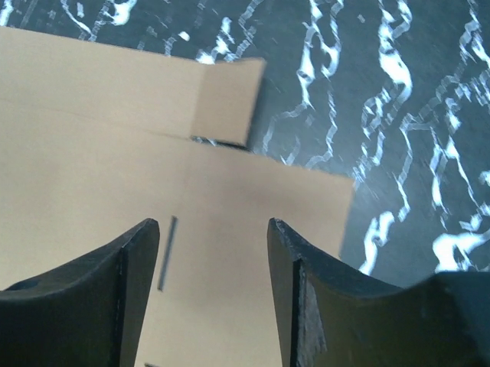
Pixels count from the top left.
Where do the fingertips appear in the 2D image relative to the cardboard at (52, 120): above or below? Below.
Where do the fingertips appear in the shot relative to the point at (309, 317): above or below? Above.
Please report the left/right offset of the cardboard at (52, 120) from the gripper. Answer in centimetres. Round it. 13 centimetres to the left.
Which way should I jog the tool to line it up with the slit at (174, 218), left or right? Left.
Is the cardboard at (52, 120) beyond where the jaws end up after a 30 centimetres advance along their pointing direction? No.
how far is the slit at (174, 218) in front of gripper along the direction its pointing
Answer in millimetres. Approximately 64 millimetres.
